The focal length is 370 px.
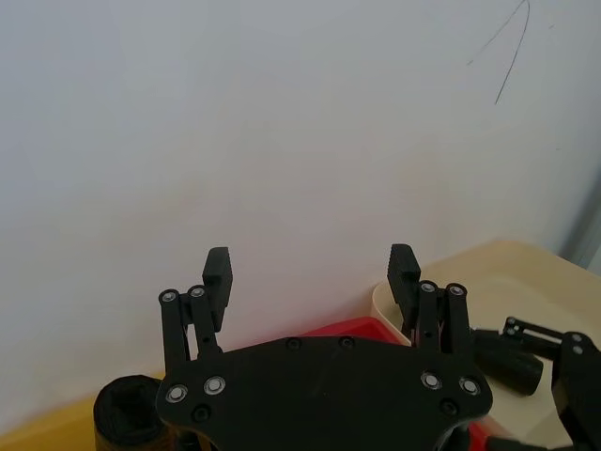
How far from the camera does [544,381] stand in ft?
1.581

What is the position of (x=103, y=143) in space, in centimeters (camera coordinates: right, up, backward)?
(-12.2, 5.2, -22.9)

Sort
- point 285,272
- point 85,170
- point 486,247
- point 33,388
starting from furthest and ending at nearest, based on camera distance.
point 486,247 > point 285,272 > point 33,388 > point 85,170

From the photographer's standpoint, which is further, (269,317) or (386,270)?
(386,270)

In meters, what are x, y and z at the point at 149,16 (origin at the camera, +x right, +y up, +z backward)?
(-0.087, 0.122, -0.212)

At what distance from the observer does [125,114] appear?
0.228 m

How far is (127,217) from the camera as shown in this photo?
0.257 m

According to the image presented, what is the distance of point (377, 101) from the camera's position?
1.129ft

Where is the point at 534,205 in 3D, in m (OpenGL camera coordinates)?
(0.426, 0.039, -0.664)

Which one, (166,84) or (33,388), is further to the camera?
(33,388)

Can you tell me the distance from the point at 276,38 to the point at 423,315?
8.48 inches

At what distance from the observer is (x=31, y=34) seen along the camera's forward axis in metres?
0.187

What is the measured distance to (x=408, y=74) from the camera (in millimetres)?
350

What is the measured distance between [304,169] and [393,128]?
4.34 inches

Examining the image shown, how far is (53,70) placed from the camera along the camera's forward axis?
19.8 cm

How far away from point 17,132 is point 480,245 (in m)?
0.622

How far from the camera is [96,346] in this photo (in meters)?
0.282

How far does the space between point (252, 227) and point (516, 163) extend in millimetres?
445

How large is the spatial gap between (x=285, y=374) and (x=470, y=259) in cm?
57.5

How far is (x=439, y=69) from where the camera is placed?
14.56 inches

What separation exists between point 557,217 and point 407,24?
25.24 inches

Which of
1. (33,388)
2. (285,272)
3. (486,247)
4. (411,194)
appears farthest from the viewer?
(486,247)

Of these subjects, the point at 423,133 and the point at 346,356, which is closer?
the point at 346,356
